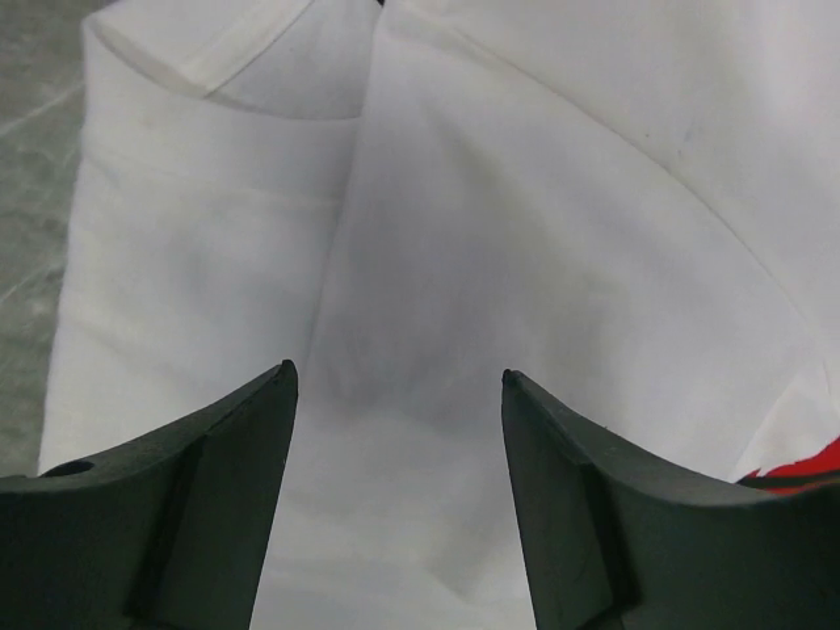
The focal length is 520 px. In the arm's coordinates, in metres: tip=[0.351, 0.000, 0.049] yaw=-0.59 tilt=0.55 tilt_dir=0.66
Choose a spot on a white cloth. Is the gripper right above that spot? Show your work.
White cloth: pixel (587, 202)
Where the gripper would land: (382, 333)
Error right in the image ≈ 0.070 m
Error up in the image ≈ 0.045 m
Image right, in the arm's axes = (cos(yaw), sin(yaw)) = (cos(-0.59), sin(-0.59)) = (0.831, -0.556)
Image up, in the arm's axes = (-sin(yaw), cos(yaw)) = (0.556, 0.831)
Move = error right · image right + error up · image up = 0.070 · (0.831, -0.556) + 0.045 · (0.556, 0.831) = (0.083, -0.002) m
Goal = tip + move = (0.351, 0.000) + (0.083, -0.002) = (0.434, -0.002) m
Length of the move = √(0.083² + (-0.002)²) = 0.083 m
Lined up (within 0.02 m)? 0.083 ≥ 0.02, so no
